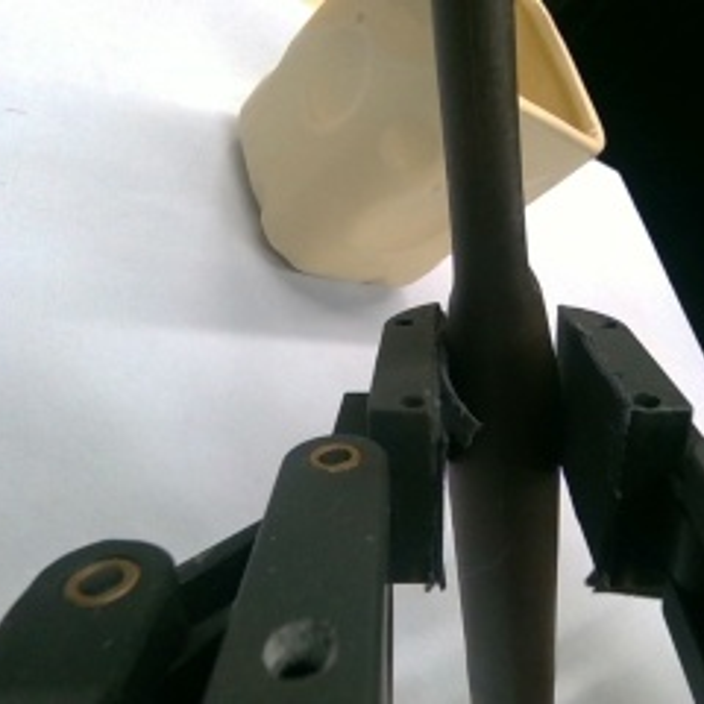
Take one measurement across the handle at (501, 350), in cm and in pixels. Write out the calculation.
Actual size ≈ 1.5 cm
Opposite edges: (447, 353), (550, 349)
Size in the image = sqrt((550 - 447)^2 + (353 - 349)^2) = 103 px
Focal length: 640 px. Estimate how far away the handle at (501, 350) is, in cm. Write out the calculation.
Depth = focal length * actual size / size in the image = 640 * 1.5 / 103 = 9.3 cm
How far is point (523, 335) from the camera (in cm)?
9.4
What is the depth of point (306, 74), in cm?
21.6
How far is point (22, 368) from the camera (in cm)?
16.2
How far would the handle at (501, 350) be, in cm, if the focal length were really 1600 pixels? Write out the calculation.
Depth = focal length * actual size / size in the image = 1600 * 1.5 / 103 = 23.3 cm
